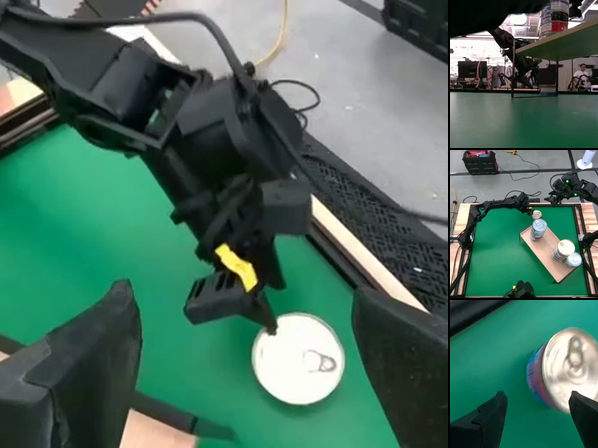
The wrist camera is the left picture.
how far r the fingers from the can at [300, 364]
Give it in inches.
12.2 in.
